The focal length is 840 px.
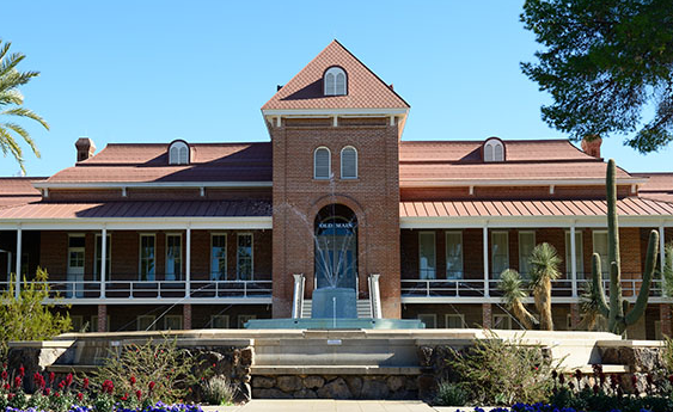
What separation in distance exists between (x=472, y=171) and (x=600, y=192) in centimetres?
496

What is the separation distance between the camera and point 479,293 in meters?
31.5

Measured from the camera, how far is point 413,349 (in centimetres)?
1356

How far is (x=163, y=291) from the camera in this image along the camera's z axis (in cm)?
3183

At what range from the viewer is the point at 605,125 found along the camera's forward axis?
1434 centimetres

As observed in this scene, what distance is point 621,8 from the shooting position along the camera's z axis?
13.5 m

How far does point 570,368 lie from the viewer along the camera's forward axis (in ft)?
45.2

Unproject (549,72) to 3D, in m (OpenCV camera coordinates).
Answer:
(3.52, -2.22, 14.17)

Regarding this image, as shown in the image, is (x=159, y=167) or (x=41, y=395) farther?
(x=159, y=167)

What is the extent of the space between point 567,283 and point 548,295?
4.66 m

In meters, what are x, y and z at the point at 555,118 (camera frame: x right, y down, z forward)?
(3.65, -1.46, 14.29)

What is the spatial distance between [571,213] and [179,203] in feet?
48.7

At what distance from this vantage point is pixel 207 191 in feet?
111

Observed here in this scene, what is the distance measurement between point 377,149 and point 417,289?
5.29m

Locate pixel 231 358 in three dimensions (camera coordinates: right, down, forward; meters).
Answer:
(-1.63, 2.37, 12.93)

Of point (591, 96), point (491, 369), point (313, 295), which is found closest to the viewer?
point (491, 369)

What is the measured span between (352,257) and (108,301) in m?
8.99

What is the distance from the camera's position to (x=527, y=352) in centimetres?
1172

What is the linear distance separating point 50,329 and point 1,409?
15066mm

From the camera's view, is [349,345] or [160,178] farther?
[160,178]

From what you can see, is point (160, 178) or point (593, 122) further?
point (160, 178)

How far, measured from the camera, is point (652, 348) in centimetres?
1442

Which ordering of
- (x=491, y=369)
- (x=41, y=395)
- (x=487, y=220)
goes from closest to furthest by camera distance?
(x=41, y=395) → (x=491, y=369) → (x=487, y=220)
